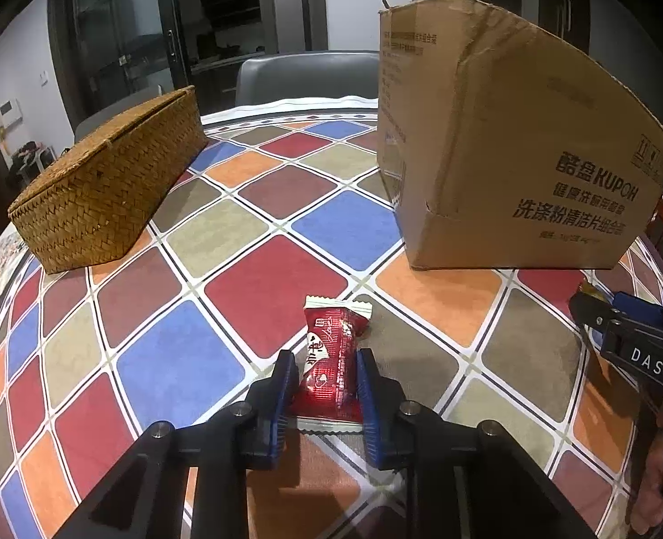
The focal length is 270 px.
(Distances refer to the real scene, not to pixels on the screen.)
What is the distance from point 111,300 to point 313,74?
0.564 meters

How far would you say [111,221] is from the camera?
16.7 cm

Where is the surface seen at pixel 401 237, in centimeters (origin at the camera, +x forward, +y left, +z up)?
(18.6, -4.9, 2.3)

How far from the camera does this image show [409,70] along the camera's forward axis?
0.117 meters

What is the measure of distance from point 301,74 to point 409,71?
1.607ft

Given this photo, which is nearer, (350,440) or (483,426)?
(483,426)

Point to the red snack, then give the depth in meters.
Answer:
(330,364), 0.103 meters

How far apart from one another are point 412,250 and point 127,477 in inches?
6.64

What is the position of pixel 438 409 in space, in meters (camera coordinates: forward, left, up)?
(0.108, -0.050, -0.064)

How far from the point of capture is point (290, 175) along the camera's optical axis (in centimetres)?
24.8

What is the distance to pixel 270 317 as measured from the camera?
5.72 inches

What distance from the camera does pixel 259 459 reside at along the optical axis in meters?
0.058

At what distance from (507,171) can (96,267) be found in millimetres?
308

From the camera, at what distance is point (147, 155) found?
203 millimetres

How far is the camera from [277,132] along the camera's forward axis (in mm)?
343

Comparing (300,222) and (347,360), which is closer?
(347,360)

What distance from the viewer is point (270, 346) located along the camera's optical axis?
0.437 feet

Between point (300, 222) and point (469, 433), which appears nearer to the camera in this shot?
point (469, 433)
